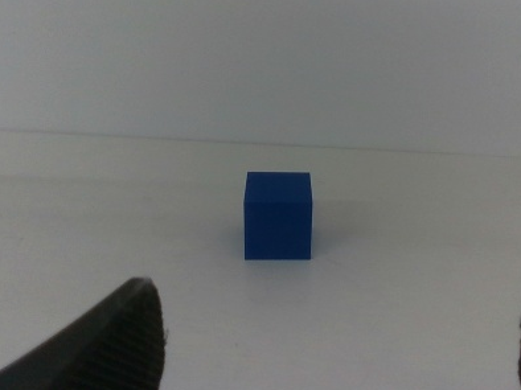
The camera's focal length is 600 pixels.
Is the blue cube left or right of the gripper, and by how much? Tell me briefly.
It comes to 1.3 inches left.
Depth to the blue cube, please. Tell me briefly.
Close to 17.1 inches.
